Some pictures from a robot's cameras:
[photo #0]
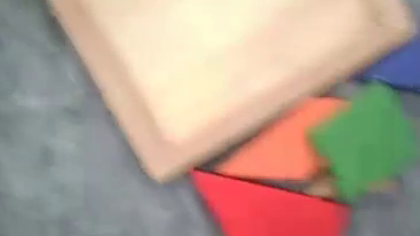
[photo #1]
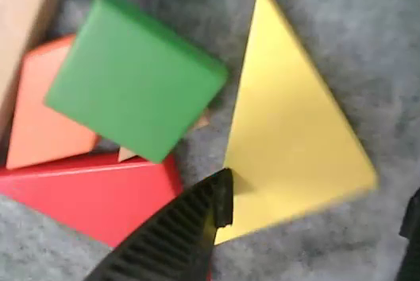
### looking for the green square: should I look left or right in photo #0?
Right.

